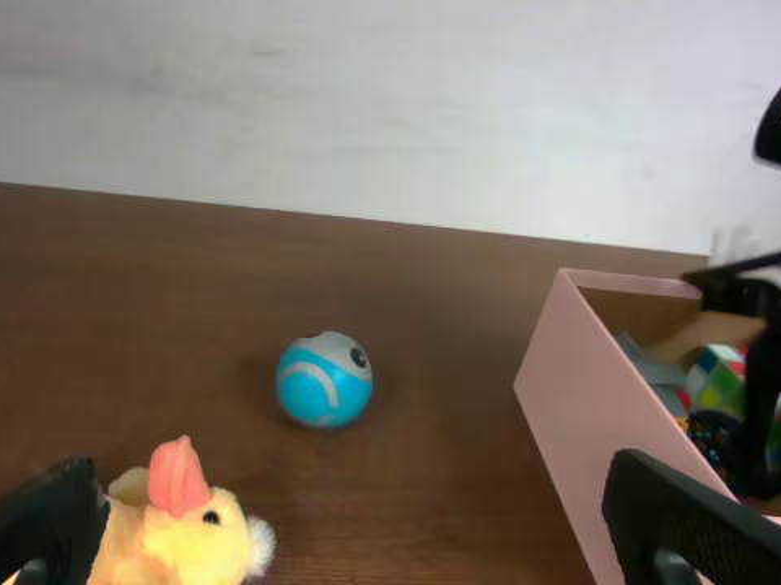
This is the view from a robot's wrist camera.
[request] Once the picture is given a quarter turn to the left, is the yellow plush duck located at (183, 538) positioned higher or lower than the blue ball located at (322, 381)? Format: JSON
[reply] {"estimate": "lower"}
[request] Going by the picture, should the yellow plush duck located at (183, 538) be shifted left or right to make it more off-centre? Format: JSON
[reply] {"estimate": "left"}
